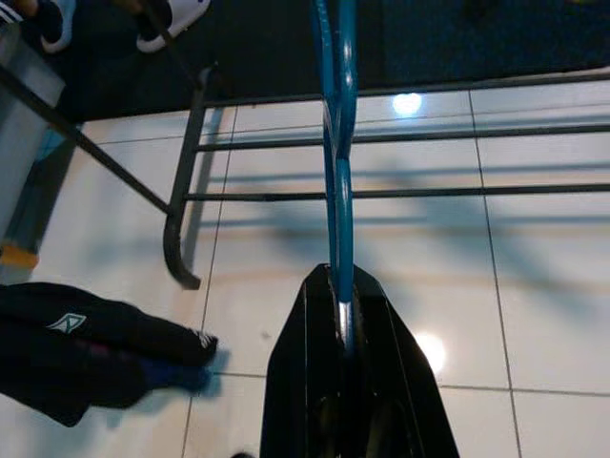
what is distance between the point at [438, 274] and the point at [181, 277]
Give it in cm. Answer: About 46.3 cm, straight-line.
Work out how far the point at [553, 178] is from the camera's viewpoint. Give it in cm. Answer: Its depth is about 70.5 cm.
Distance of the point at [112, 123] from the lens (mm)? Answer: The camera is 1071 mm from the point at [112, 123].
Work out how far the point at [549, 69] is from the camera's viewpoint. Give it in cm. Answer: 78.5 cm from the camera.
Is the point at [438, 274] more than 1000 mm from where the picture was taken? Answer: no
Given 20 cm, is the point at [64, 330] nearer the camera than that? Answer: no
